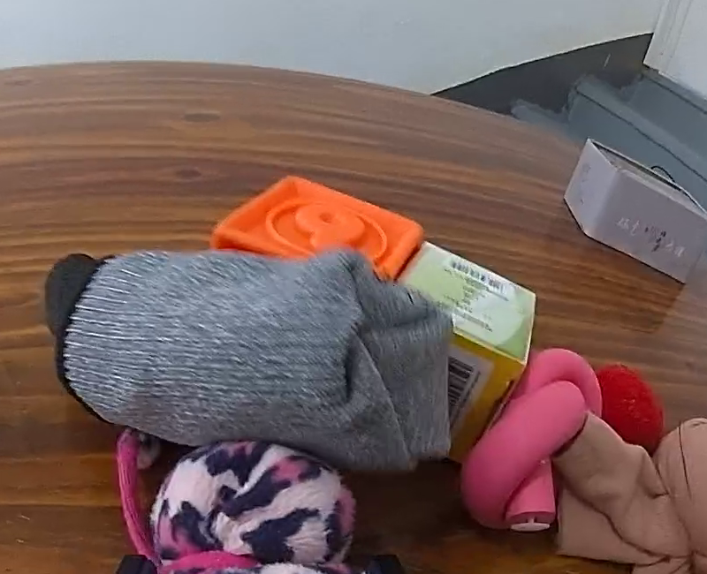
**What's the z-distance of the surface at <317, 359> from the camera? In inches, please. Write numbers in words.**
four inches

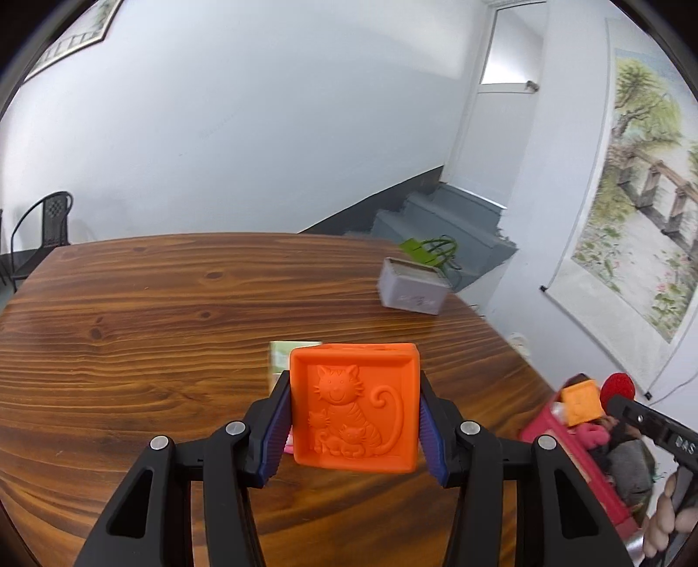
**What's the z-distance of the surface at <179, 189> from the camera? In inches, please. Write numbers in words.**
fifty-three inches

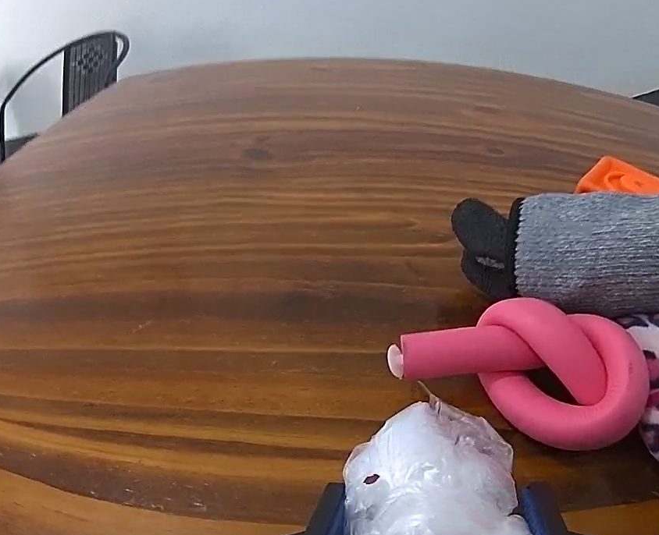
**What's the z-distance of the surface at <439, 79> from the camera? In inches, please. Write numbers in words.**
twenty inches

